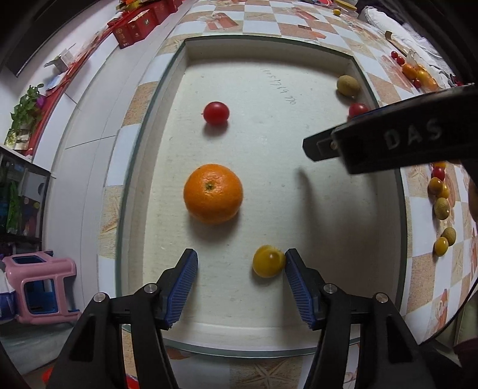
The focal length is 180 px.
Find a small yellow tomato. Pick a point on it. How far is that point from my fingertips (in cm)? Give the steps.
Where the fingertips would meet: pixel (240, 252), depth: about 13.1 cm
Small yellow tomato: pixel (268, 260), depth: about 11.3 cm
Ahead = object depth - fingertip depth = 11.3 - 13.1 = -1.8 cm
Right of the fingertips: about 1.8 cm
Down from the fingertips: about 0.1 cm
Distance = sqrt(ahead^2 + right^2 + down^2) = sqrt((-1.8)^2 + 1.8^2 + 0.1^2) = 2.5 cm
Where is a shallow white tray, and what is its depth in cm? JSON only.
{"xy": [298, 326], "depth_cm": 11.7}
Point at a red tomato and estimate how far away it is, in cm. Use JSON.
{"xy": [216, 112], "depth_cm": 13.5}
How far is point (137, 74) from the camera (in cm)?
90.5
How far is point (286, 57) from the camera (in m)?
0.17
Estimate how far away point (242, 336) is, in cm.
10.9
